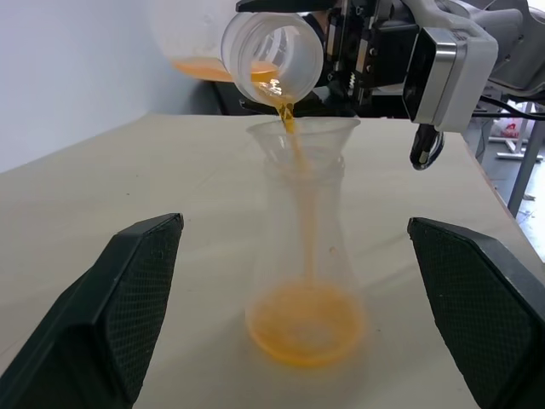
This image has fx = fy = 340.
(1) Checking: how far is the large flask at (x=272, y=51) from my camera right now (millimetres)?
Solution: 202
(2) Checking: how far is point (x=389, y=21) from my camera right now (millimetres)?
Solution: 185
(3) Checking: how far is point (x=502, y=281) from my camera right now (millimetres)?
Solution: 63
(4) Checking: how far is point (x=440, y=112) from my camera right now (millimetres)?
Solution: 165
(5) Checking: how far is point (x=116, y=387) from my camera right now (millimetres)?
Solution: 63
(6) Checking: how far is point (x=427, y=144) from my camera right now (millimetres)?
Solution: 204
